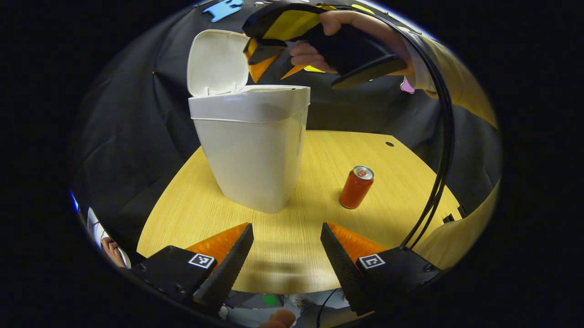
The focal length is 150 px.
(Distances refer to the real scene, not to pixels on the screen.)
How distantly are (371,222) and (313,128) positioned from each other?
53.6cm

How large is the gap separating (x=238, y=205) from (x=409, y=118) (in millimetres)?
964

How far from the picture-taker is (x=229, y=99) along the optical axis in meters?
0.157

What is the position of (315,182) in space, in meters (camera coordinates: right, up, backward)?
(0.070, -0.051, -0.409)

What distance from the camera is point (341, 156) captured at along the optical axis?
527 millimetres

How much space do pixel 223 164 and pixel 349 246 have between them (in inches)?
9.64

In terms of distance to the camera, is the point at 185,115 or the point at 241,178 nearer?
the point at 241,178

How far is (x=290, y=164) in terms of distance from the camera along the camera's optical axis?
0.269 m

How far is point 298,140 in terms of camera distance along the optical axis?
0.883 feet

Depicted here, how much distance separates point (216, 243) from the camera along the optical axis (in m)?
0.093

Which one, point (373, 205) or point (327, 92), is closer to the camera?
point (373, 205)

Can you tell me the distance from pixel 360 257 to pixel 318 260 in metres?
0.207

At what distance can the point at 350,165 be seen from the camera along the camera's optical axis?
0.484 meters

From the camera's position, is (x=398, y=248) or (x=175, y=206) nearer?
(x=398, y=248)

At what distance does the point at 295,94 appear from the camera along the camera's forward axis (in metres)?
0.171

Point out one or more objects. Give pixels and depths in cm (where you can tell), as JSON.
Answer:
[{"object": "pale sleeve", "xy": [456, 77]}, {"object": "bench", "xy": [401, 182], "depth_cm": 42.2}]

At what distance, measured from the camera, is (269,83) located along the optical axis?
19.13 inches

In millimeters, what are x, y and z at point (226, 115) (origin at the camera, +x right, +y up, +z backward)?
(-88, 80, -174)
